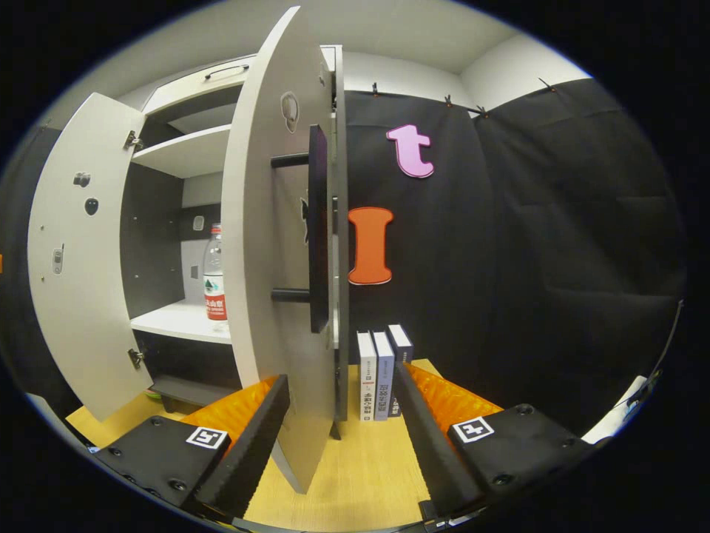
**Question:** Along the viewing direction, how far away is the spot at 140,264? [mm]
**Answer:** roughly 432 millimetres

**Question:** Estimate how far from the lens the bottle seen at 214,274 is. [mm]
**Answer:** roughly 375 millimetres

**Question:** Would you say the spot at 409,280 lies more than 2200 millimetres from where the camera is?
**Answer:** no

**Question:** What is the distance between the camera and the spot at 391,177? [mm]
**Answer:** roughly 920 millimetres

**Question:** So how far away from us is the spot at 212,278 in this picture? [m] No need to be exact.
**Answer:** roughly 0.37 metres

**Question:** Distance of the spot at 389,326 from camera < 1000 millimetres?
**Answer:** yes

